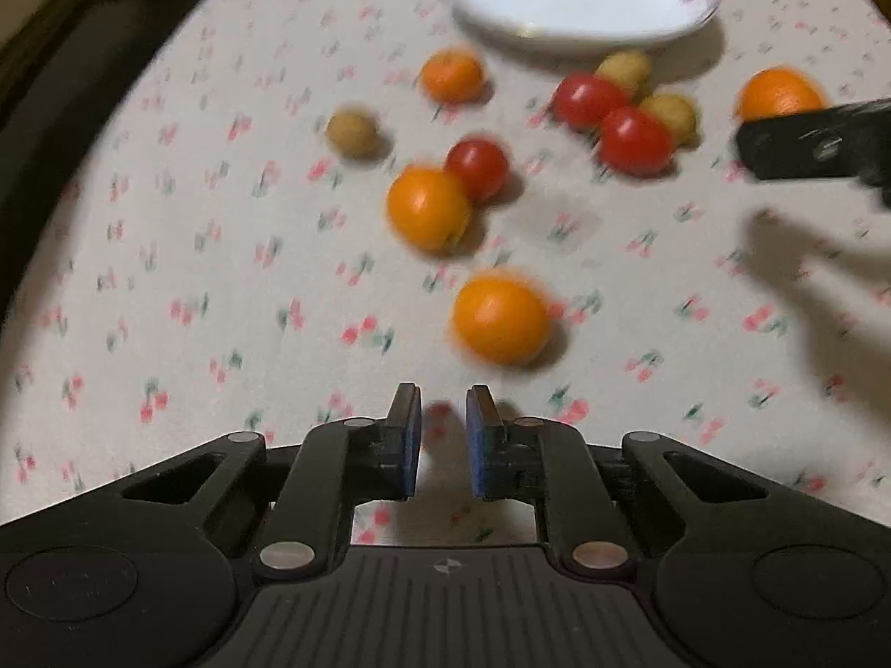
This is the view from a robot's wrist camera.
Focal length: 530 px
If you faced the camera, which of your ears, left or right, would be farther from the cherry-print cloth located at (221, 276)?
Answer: left
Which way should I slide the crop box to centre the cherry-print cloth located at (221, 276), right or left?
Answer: left
